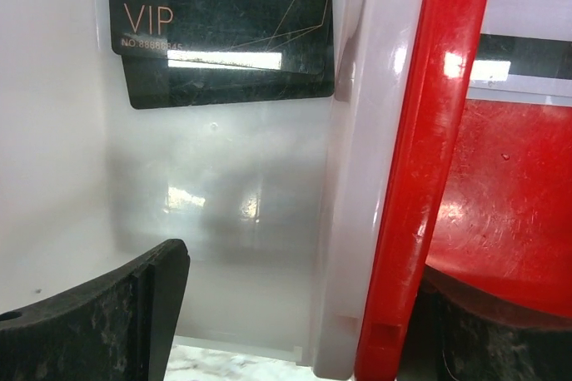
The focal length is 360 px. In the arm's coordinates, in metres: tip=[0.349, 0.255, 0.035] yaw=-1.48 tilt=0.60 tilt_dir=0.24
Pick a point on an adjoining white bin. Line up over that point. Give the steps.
Adjoining white bin: pixel (79, 178)
Going straight down, the gripper lands at: (284, 230)
Error right in the picture: about -0.096 m
Error up in the picture: about 0.025 m
Picture right, in the arm's axes = (cos(yaw), sin(yaw)) = (cos(-1.48), sin(-1.48)) = (0.091, -0.996)
Picture up, in the arm's axes = (-sin(yaw), cos(yaw)) = (0.996, 0.091)
Move = error right * picture right + error up * picture up = -0.096 * (0.091, -0.996) + 0.025 * (0.996, 0.091) = (0.016, 0.098) m
Target = tip + move = (0.349, 0.255) + (0.016, 0.098) = (0.365, 0.353) m
Distance to move = sqrt(0.016^2 + 0.098^2) = 0.099 m
Lined up before the move (within 0.02 m)? 0.099 >= 0.02, so no
